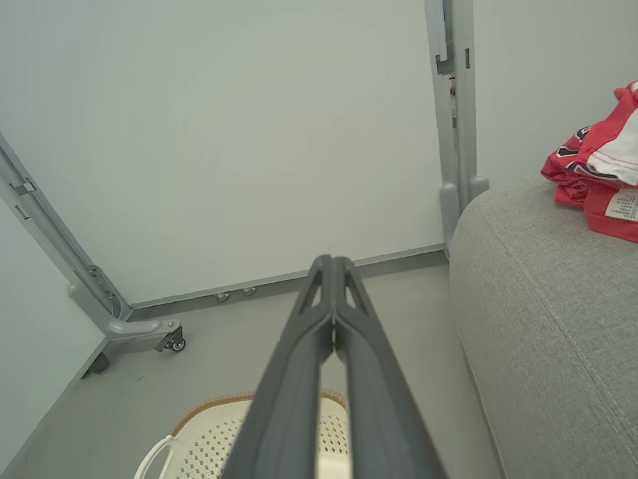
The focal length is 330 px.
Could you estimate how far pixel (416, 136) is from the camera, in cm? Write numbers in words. Sixty-nine centimetres
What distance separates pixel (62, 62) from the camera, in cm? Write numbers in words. Sixty-four centimetres
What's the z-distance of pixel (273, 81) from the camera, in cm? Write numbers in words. Sixty-five centimetres
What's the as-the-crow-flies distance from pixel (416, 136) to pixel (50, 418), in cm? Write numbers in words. Ninety-nine centimetres
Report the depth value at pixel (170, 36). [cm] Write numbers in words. Sixty-one centimetres
